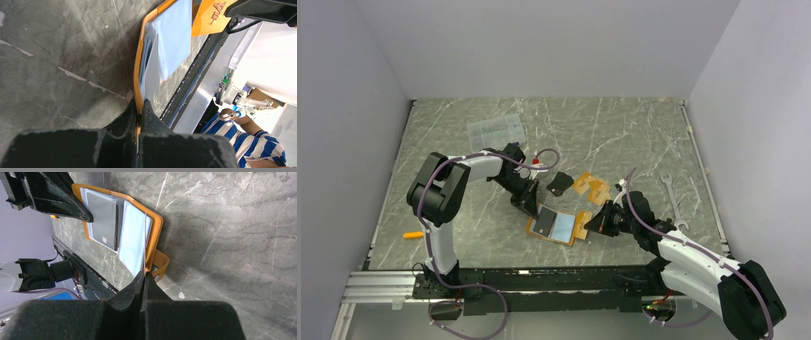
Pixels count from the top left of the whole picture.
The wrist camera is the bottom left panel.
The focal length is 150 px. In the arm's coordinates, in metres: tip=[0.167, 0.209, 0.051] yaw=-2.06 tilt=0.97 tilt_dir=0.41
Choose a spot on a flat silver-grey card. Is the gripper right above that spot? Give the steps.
Flat silver-grey card: pixel (103, 219)
Where the gripper would land: (174, 263)
Error right in the image ~ -0.118 m
Error up in the image ~ 0.043 m
Image right, in the arm's axes = (cos(yaw), sin(yaw)) = (cos(-2.06), sin(-2.06)) = (-0.470, -0.883)
Image up, in the arm's axes = (-sin(yaw), cos(yaw)) = (0.883, -0.470)
Move = error right * image right + error up * image up = -0.118 * (-0.470, -0.883) + 0.043 * (0.883, -0.470) = (0.093, 0.084) m
New position = tip + move = (0.167, 0.209) + (0.093, 0.084) = (0.260, 0.293) m
Distance to move = sqrt(0.093**2 + 0.084**2) = 0.125 m
Lined up (within 0.02 m)? 0.125 >= 0.02, so no
